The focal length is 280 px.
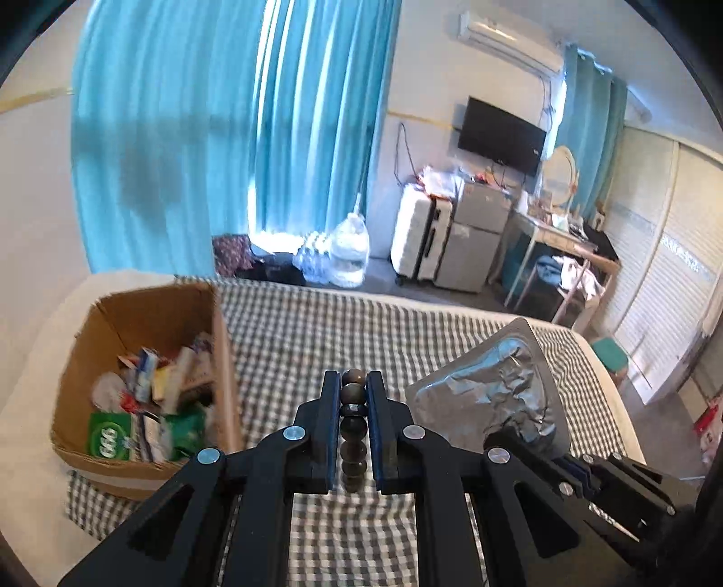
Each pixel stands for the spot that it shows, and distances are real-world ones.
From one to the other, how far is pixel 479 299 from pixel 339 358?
68.69 inches

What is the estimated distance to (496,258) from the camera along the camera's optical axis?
2052mm

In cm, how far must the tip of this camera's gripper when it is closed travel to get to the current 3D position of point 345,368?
34.8

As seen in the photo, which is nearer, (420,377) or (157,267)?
(420,377)

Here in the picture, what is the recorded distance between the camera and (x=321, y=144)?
1784mm

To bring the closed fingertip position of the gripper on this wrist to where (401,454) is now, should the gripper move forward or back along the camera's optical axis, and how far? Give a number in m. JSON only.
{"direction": "back", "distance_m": 0.057}

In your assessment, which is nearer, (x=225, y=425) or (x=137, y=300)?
(x=225, y=425)

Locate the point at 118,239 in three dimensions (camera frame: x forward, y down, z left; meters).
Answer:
(0.700, -0.242, 0.814)

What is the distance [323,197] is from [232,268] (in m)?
0.90

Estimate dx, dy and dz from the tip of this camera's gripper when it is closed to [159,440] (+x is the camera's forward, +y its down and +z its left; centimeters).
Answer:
(13.4, 13.5, 24.4)

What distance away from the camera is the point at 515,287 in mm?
1836

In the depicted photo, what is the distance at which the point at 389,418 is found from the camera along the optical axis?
0.09 metres

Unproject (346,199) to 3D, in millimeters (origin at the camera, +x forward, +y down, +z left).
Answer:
(2026, -838, 28)

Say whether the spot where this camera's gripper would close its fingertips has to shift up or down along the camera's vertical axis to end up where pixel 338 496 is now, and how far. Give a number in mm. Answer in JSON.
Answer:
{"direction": "down", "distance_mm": 202}

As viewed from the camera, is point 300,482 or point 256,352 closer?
point 300,482

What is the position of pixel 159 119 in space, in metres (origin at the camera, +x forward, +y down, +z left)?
(0.673, -0.709, 0.717)

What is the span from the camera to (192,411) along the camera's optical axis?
286 millimetres

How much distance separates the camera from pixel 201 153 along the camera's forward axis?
3.438 ft

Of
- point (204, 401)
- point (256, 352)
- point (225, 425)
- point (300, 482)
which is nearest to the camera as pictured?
point (300, 482)

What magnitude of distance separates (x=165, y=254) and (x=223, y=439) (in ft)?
3.39

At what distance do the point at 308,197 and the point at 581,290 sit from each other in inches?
81.89

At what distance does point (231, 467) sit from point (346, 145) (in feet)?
6.94

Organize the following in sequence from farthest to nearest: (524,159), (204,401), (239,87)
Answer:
(524,159) → (239,87) → (204,401)

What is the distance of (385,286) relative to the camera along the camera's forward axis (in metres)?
1.86

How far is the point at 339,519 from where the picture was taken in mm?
275

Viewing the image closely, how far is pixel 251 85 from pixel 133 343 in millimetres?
1878

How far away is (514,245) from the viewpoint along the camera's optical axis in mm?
1953
